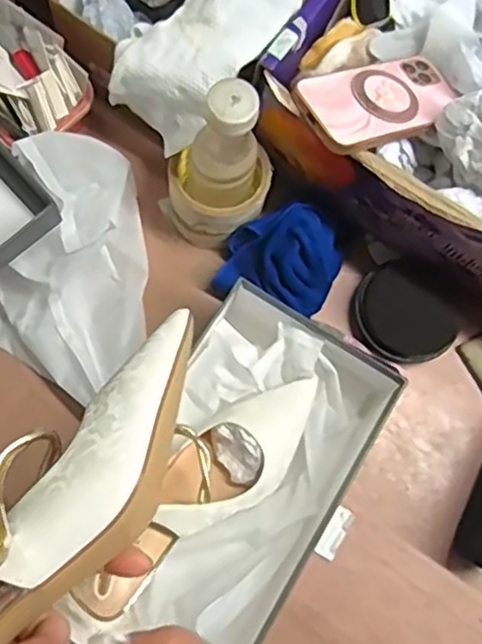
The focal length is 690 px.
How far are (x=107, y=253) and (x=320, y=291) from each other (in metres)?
0.202

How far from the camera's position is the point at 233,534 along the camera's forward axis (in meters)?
0.562

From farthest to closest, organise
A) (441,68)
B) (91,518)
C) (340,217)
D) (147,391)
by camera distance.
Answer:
1. (340,217)
2. (441,68)
3. (147,391)
4. (91,518)

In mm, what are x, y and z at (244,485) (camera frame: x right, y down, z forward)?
(2, 128, 560)

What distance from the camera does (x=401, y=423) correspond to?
63.9 centimetres

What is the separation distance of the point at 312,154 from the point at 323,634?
15.74 inches

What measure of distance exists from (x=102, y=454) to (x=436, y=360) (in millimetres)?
415

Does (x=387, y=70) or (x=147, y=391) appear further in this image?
(x=387, y=70)

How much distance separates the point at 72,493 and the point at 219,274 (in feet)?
1.179

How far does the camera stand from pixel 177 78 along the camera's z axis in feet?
1.823

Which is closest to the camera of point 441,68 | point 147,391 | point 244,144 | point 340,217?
point 147,391

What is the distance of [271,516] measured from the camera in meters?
0.569

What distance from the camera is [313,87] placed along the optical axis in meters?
0.541

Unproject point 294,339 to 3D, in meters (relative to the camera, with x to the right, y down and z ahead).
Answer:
(0.043, 0.013, 0.572)

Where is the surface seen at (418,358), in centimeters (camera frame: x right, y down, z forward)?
(15.7, 3.0, 63.3)

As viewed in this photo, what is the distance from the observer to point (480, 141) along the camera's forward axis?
0.536 m

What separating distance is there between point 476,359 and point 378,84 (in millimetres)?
266

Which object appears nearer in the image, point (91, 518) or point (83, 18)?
point (91, 518)

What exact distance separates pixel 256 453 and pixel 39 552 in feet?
0.921

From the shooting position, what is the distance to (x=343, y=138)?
0.528m

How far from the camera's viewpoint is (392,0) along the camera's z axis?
1.911ft

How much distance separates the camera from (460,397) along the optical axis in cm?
64.7
